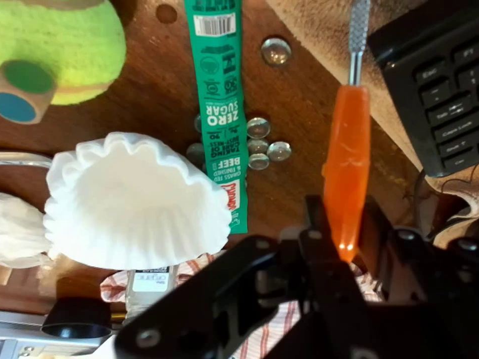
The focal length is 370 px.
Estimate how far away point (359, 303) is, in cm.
8.6
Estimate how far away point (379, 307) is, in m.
0.095
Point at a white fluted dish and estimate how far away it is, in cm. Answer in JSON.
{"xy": [138, 215], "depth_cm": 33.8}
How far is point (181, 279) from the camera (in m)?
0.461
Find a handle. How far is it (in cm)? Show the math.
Pixel: (345, 171)
Edge pixels: (322, 170), (367, 176)
Size in pixels = sqrt((367 - 322)^2 + (176 - 170)^2) = 45 px
Actual size ≈ 1.9 cm
Depth = focal length * actual size / size in pixels = 370 * 1.9 / 45 = 15.6 cm
